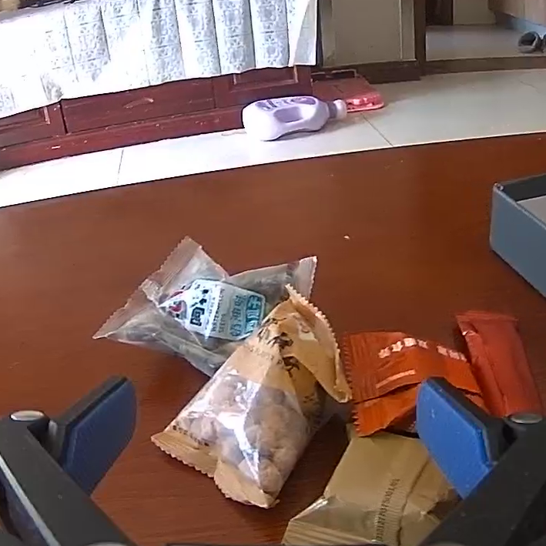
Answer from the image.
**Question:** Would a person facing the camera see the gold packet at (380, 494) to the right of the tan nut packet at (257, 417)?
**Answer:** No

**Question:** Shove the tan nut packet at (257, 417) away from the gold packet at (380, 494): does it go left or right in this picture?
**Answer:** Left

